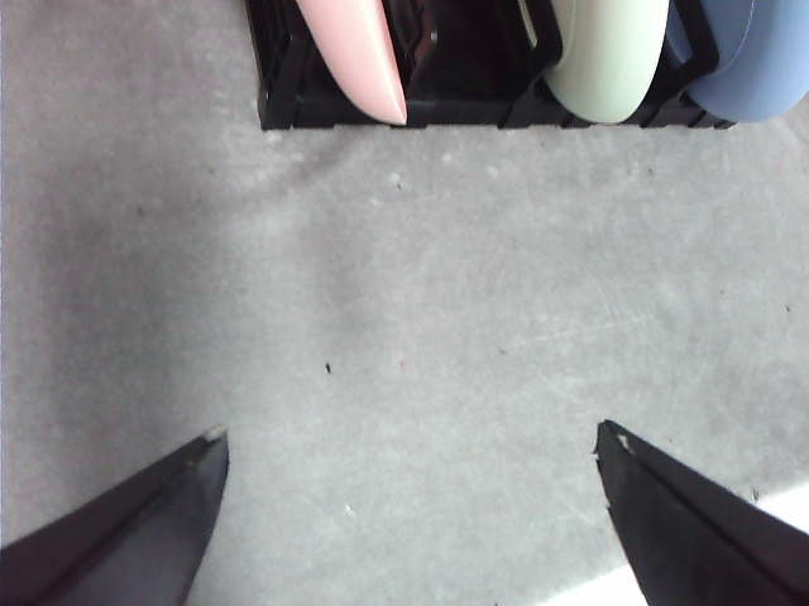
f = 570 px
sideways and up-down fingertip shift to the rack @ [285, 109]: 7.2 centimeters left, 6.0 centimeters up.
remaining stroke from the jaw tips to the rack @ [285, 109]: 23.1 centimeters.
